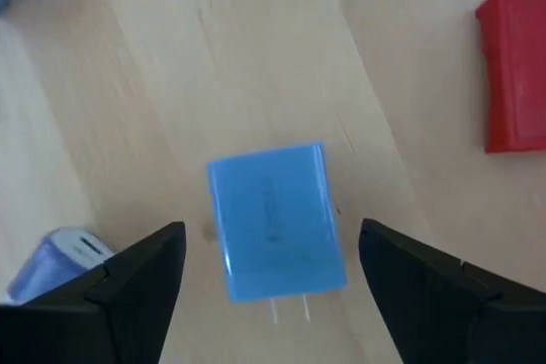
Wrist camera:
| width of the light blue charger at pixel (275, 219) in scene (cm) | 4.1 |
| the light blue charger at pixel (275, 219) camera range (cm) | 11.4 |
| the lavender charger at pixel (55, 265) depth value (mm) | 124 |
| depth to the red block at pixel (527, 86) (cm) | 11.9 |
